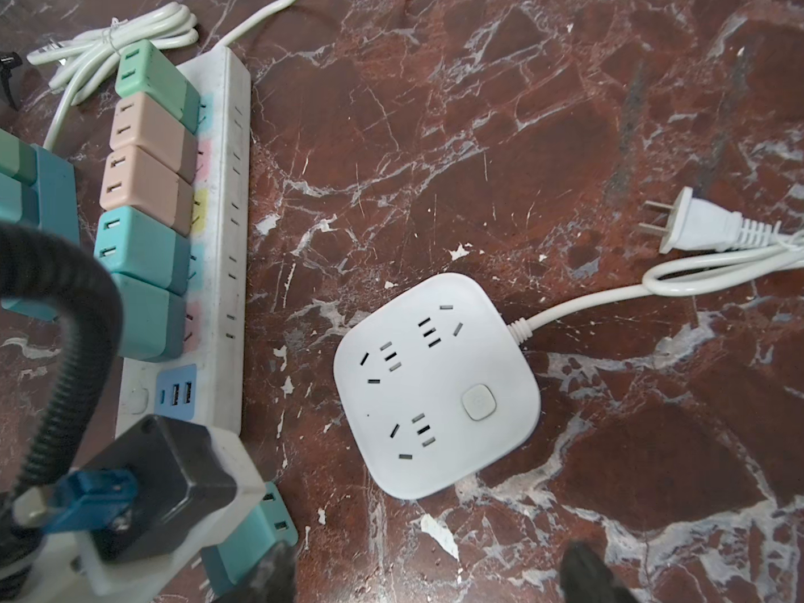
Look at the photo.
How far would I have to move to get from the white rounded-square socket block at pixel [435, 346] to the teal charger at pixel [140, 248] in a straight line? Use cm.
approximately 19.1 cm
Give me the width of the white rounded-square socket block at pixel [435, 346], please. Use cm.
approximately 9.8 cm
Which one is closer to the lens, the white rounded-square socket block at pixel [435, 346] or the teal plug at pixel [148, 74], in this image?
the white rounded-square socket block
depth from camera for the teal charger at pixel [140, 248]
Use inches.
approximately 9.3 in
